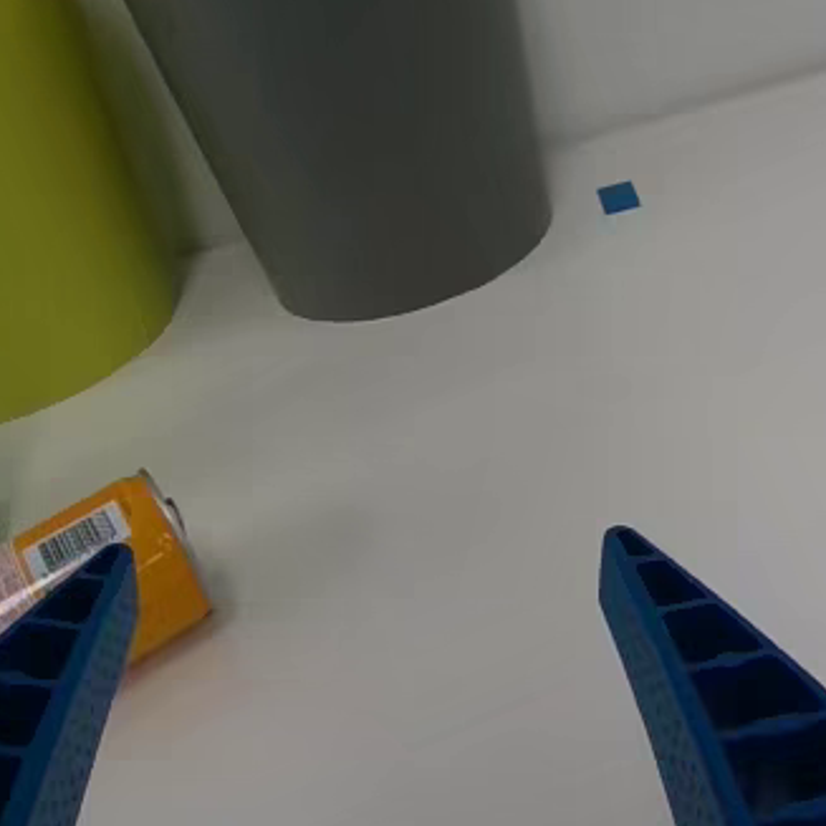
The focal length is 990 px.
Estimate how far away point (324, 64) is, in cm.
42.4
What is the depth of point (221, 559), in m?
0.353
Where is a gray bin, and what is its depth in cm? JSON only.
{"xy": [342, 26], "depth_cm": 41.6}
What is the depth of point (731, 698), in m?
0.118
